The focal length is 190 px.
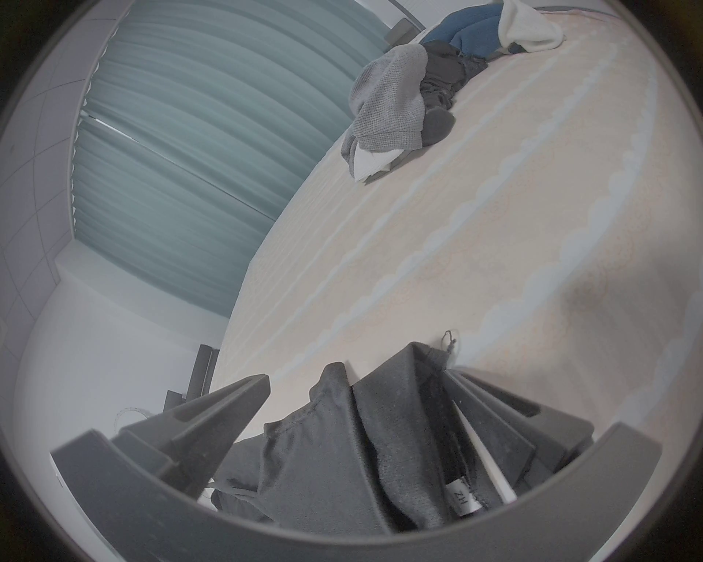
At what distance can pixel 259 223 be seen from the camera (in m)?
1.558

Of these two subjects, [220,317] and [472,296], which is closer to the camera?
[472,296]

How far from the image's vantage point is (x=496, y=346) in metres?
0.080

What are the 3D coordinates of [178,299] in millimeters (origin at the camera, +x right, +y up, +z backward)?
(-2023, -210, -1757)

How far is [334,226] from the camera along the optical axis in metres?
0.304

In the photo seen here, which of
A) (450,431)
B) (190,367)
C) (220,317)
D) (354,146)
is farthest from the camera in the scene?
(220,317)

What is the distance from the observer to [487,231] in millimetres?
107

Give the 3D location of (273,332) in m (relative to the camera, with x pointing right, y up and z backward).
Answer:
(-0.138, -0.091, -0.321)

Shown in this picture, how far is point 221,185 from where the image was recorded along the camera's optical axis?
1.268 metres

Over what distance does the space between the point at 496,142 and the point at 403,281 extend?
15.4cm

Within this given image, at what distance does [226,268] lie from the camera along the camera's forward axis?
6.027 feet

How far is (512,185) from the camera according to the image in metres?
0.100

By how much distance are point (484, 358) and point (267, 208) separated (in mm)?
1725

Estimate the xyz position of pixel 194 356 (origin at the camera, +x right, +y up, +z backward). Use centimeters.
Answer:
(-172.7, -82.6, -164.4)

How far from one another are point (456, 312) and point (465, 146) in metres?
0.168

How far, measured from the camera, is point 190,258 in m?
1.666

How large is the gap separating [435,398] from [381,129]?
0.258 m

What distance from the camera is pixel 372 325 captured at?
151 millimetres

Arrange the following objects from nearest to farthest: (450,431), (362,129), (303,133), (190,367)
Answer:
(450,431)
(362,129)
(303,133)
(190,367)

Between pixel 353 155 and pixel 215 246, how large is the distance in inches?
75.64

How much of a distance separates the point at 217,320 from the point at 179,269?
2.475 ft

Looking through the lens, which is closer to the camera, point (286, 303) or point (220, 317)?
point (286, 303)

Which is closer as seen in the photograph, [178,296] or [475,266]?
[475,266]
